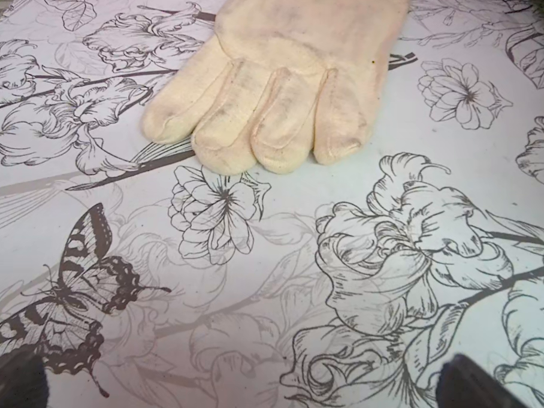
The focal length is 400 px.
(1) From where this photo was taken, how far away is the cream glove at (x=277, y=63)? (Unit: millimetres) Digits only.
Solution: 272
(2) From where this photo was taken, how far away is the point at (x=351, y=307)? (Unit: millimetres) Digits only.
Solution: 193
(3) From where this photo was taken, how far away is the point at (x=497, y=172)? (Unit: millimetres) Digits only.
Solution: 237
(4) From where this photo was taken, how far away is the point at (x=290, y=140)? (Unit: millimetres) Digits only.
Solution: 227
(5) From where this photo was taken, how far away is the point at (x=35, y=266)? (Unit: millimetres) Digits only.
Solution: 197
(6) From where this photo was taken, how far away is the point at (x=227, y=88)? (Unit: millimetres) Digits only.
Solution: 255
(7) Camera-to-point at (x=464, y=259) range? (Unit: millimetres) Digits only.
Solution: 208
